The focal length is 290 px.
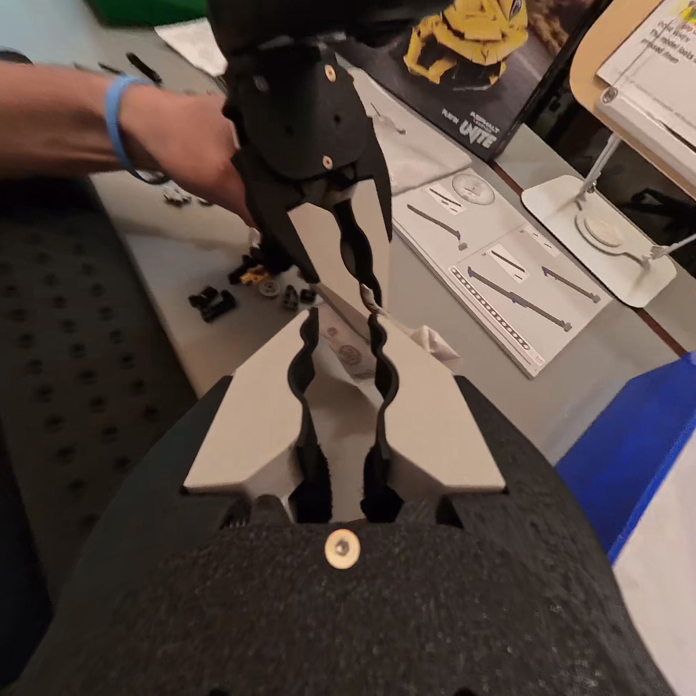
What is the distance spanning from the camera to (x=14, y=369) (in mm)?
186

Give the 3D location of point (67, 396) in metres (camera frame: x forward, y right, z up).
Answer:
(0.186, -0.178, -0.031)

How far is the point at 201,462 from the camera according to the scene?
2.67 inches

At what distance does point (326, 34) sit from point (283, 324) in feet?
0.63

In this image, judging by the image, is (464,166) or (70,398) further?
(464,166)

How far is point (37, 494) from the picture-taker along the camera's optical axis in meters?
0.16

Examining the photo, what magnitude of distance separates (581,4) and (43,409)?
604 mm

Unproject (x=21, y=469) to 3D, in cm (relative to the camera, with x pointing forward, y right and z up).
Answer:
(16.6, -18.6, -6.9)

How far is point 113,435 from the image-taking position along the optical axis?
0.18 m

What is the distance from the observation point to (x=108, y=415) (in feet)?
0.61

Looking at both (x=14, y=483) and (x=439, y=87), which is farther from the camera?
(x=439, y=87)

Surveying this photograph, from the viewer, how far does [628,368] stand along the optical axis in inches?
13.20

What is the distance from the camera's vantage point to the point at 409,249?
0.34 m

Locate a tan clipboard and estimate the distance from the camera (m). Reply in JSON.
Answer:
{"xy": [587, 49], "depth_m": 0.317}

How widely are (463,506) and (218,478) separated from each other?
53 mm

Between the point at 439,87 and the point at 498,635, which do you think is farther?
the point at 439,87

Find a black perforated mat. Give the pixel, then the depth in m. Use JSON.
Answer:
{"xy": [56, 301], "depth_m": 0.209}

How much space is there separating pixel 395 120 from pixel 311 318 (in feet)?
1.52

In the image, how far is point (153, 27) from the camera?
0.41m
